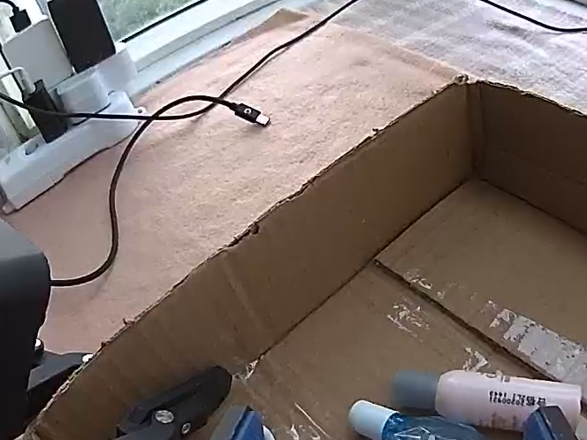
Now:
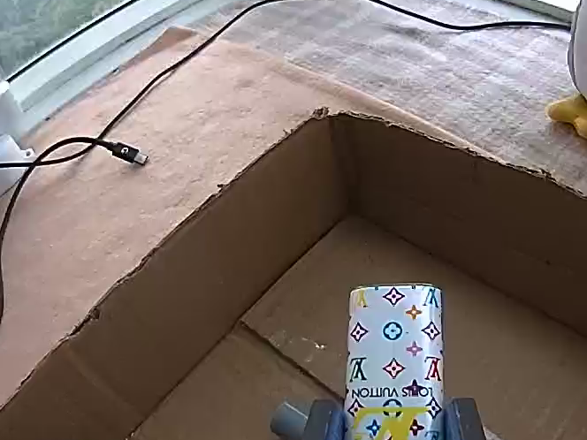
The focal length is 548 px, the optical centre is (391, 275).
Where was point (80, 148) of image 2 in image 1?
[198, 107]
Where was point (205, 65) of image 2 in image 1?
[319, 45]
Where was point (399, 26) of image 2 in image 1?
[502, 23]
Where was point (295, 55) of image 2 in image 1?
[407, 41]
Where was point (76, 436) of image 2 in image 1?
[211, 351]
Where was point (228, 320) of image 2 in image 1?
[363, 257]
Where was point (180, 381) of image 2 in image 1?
[313, 311]
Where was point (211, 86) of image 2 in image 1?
[327, 62]
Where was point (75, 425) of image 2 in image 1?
[213, 339]
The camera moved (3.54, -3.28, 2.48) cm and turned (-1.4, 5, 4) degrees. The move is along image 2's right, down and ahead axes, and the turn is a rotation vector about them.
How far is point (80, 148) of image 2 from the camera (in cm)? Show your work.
In image 1: (198, 107)
Lens distortion: too large to triangulate
Depth by eye ~ 34.8 cm
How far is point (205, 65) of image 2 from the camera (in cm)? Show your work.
In image 1: (319, 45)
Lens distortion: too large to triangulate
Depth by eye ~ 39.2 cm
